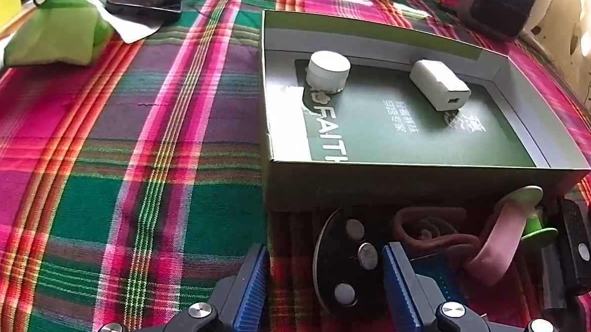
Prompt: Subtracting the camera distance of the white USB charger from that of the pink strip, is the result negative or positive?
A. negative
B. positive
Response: A

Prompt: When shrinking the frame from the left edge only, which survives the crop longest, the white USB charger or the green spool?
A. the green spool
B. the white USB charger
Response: A

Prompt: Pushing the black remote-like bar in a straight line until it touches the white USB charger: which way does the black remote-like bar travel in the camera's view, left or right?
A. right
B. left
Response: B

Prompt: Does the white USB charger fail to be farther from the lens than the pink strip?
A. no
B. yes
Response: A

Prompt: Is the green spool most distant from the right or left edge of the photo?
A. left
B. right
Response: A

